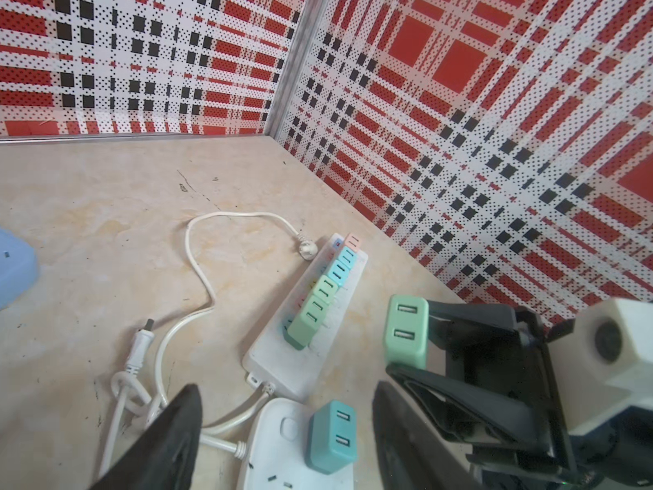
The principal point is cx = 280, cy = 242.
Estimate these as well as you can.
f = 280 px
**Please report the offset of the small white power strip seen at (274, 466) from the fingertips as a signed x, y, z triple in cm along the camera axes x right, y down, z forward.**
(-1.0, 12.6, 13.7)

**Give the vector from the gripper fingertips to the teal charger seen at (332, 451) in cm, in the camera frame with x right, y down, z forward.**
(3.5, 10.2, 12.1)

